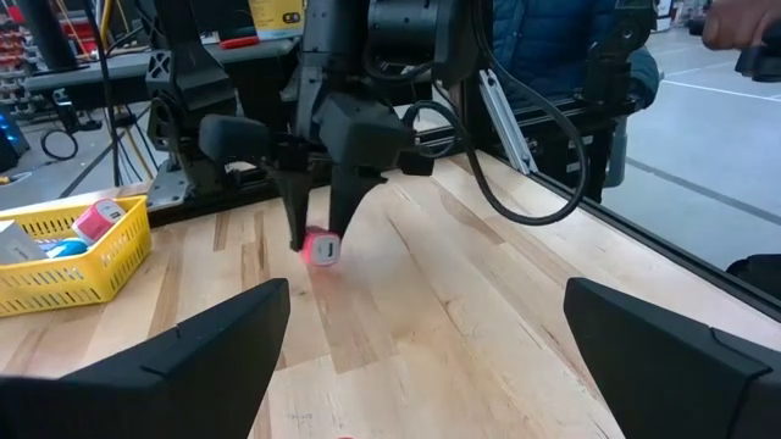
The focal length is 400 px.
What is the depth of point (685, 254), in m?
0.31
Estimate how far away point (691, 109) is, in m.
2.90
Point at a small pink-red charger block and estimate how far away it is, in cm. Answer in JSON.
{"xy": [320, 248], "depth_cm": 33.5}
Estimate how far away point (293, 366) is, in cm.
26.4
